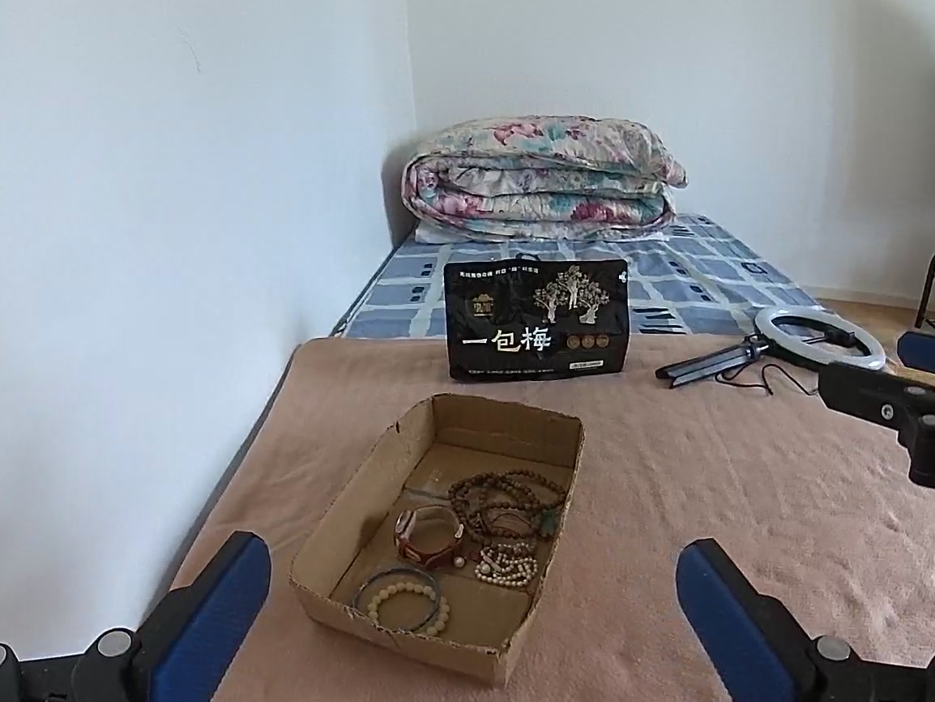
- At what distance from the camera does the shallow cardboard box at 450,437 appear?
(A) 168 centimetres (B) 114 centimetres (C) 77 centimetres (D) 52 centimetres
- (D)
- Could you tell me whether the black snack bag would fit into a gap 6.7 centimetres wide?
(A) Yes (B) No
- (B)
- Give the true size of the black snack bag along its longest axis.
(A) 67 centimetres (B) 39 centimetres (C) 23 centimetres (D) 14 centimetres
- (C)
